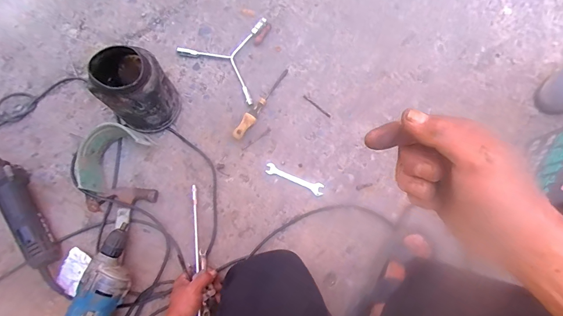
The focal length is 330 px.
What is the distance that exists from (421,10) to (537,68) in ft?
1.083

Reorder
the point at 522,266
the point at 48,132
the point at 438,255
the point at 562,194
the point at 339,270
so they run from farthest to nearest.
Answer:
the point at 48,132, the point at 339,270, the point at 438,255, the point at 562,194, the point at 522,266

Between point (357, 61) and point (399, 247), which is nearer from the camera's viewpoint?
point (399, 247)

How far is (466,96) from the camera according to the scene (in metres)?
0.829

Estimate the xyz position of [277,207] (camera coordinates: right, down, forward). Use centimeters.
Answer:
(-0.8, 11.5, 76.9)

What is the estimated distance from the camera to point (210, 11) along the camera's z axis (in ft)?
2.910

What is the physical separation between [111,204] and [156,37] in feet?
1.437

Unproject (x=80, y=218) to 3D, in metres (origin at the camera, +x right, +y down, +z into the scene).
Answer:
(-0.455, 0.137, 0.761)

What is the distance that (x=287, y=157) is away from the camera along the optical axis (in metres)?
0.791

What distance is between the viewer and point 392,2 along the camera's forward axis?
0.877 meters

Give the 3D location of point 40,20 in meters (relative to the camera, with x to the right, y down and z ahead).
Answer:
(-0.626, -0.358, 0.873)

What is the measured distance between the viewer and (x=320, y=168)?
31.04 inches

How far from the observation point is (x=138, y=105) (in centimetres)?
68.5

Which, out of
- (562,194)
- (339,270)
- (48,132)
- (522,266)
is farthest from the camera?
(48,132)

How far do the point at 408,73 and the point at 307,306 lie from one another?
62.2cm

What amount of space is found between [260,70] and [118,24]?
0.399 metres

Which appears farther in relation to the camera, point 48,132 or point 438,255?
point 48,132

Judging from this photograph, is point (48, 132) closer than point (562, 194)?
No

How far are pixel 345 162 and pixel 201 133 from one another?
0.356 m

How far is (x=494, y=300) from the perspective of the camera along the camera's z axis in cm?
47.9

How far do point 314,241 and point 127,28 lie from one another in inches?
29.23

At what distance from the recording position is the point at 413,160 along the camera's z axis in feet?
0.844

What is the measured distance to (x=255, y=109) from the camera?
0.813 m
